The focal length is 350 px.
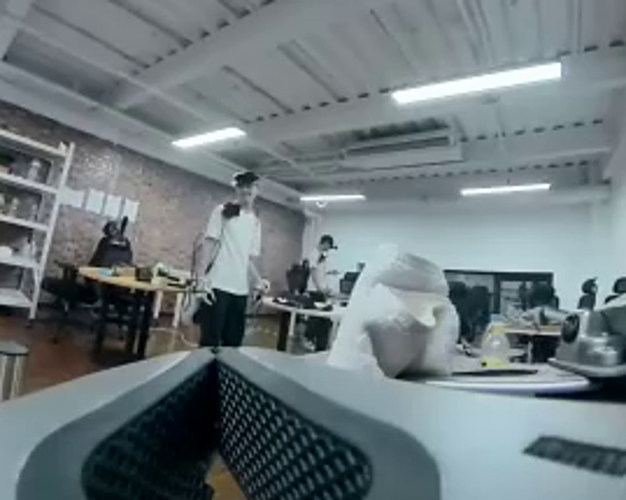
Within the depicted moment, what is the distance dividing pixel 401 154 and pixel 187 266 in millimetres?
3658

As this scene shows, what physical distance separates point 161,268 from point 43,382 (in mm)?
1236

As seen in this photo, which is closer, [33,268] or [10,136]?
[10,136]

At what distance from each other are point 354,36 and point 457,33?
2.846 ft

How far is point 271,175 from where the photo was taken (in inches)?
236.33

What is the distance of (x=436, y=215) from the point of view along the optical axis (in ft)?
19.791

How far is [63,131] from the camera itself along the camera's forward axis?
3.511m

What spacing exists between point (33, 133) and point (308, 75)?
3.382 metres

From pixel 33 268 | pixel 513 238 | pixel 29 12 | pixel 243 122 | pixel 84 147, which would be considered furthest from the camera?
pixel 513 238

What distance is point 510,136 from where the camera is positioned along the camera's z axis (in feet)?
15.381

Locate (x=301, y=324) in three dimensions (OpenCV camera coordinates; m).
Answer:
(-0.166, 1.200, 5.783)

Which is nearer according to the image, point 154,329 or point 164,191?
point 154,329

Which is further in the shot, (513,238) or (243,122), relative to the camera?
(513,238)

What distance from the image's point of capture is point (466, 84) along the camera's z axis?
232.9cm

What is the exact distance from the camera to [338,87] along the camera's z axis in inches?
142.40

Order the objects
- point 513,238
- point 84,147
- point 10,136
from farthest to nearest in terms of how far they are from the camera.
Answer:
point 513,238 > point 84,147 > point 10,136

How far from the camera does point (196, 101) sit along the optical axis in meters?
4.118

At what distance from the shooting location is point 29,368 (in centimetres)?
197.3

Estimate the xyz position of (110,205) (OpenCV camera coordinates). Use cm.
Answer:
(-273.3, -52.7, 422.6)

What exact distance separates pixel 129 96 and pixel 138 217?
1.857 meters

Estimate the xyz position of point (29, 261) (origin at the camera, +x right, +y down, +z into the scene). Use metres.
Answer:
(-2.915, 0.261, 2.946)

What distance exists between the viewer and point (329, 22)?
2160mm

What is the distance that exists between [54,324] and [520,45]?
5.283 m
